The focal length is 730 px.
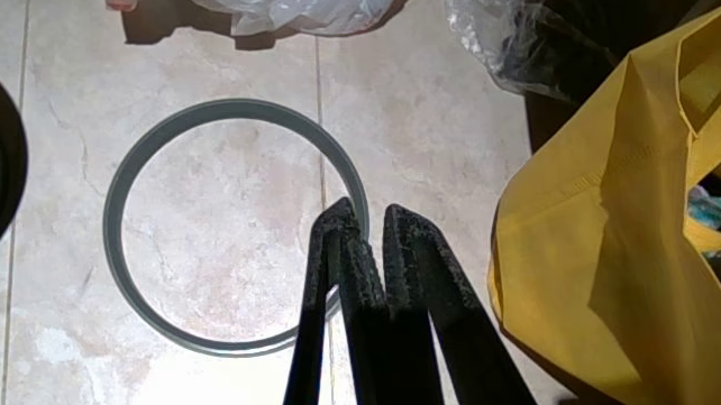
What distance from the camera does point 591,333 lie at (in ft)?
1.97

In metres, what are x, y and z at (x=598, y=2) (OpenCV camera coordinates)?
(0.234, -0.197, 0.742)

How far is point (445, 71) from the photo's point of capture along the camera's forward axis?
776 millimetres

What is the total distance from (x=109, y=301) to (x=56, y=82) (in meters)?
0.24

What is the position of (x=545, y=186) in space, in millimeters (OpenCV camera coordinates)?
(151, -12, 607)

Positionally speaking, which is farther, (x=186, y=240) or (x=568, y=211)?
(x=186, y=240)

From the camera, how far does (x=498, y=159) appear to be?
75.1 cm

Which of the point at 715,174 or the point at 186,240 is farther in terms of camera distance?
the point at 186,240

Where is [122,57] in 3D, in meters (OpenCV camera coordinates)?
(-0.248, -0.150, 0.750)

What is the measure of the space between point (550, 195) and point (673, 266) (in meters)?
0.16

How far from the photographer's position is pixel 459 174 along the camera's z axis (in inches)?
29.23

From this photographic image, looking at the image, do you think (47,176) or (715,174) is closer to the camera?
(715,174)

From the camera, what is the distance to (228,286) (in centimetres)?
68.9

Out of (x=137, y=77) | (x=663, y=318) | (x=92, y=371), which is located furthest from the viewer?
(x=137, y=77)

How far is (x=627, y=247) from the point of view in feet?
1.77

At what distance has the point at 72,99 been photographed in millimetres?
732

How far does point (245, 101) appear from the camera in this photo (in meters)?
0.75

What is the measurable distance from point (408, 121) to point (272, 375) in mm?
292

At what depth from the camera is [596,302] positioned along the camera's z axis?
58.7 centimetres

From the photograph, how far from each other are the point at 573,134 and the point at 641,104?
0.09 meters

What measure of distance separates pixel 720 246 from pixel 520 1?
0.38 meters

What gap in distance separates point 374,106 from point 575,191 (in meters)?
0.26

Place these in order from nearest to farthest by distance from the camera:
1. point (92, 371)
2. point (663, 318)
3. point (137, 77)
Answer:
point (663, 318), point (92, 371), point (137, 77)
